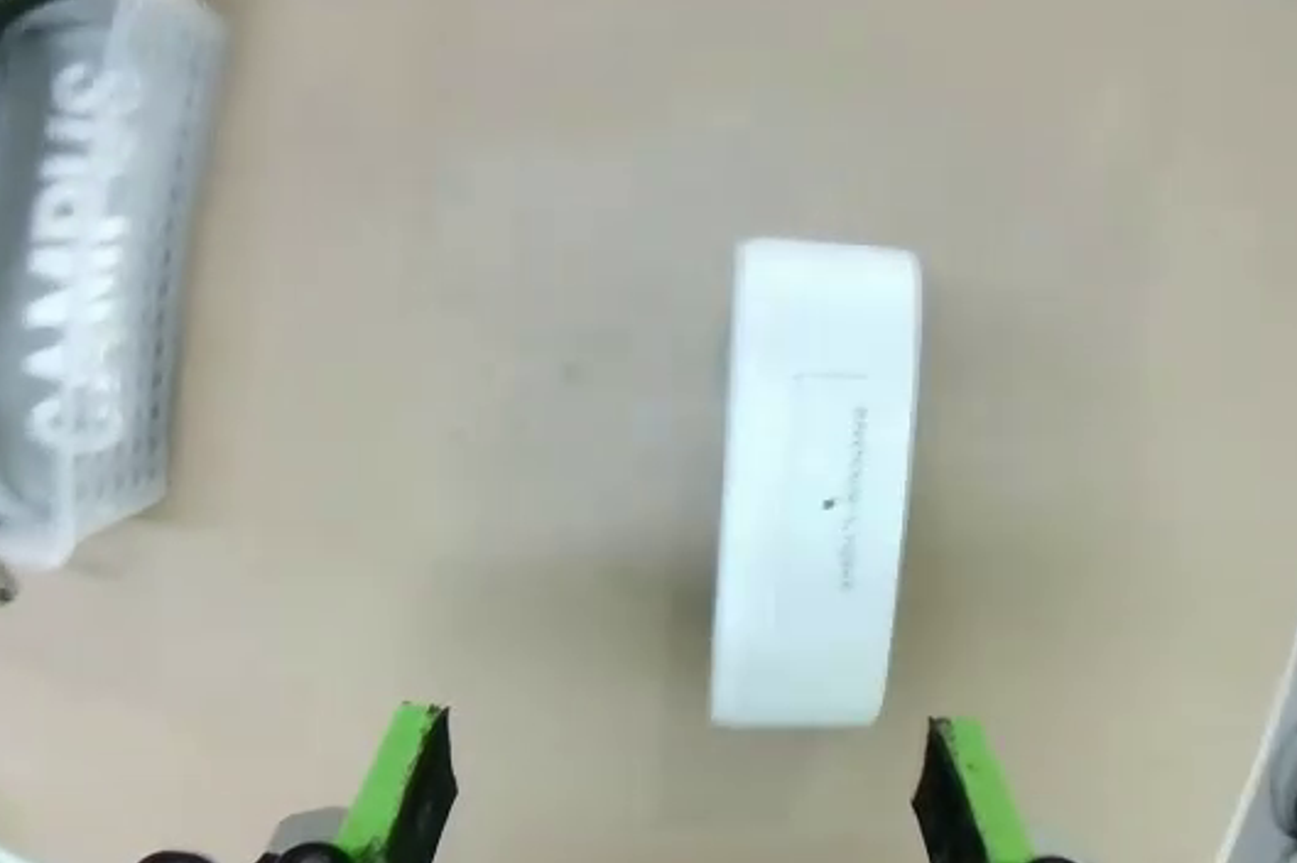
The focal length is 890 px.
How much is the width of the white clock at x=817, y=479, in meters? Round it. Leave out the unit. 0.05
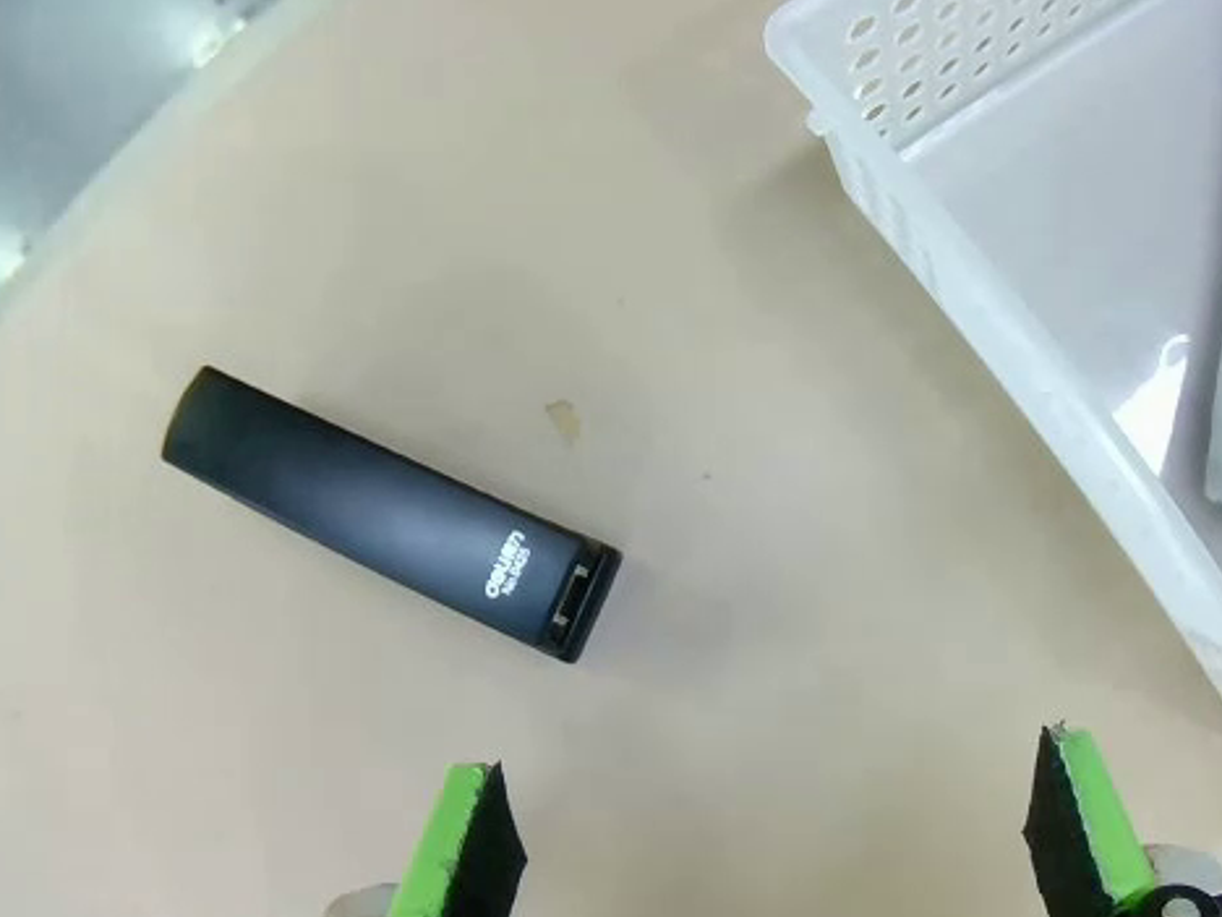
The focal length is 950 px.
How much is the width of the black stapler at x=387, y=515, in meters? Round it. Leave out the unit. 0.03
